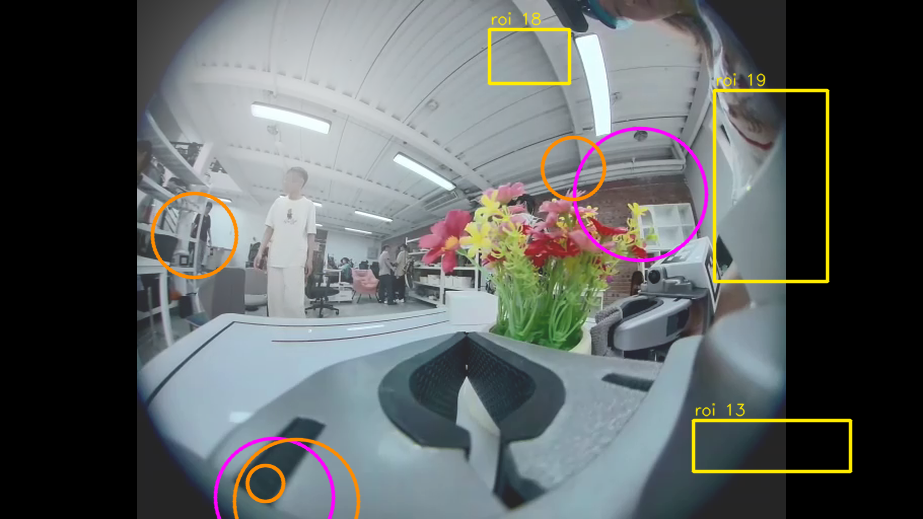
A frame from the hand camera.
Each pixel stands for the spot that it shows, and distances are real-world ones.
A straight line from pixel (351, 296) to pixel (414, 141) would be 3.63 m long.
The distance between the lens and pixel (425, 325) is 0.35 m.
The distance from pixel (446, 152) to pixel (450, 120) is 0.62 m.
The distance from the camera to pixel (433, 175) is 2.47 m.
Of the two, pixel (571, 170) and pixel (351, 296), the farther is pixel (351, 296).
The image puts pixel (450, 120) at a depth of 1.70 m.
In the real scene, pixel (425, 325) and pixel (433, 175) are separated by 2.68 m, point to point.
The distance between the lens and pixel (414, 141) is 1.88 m.
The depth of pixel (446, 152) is 2.30 m.
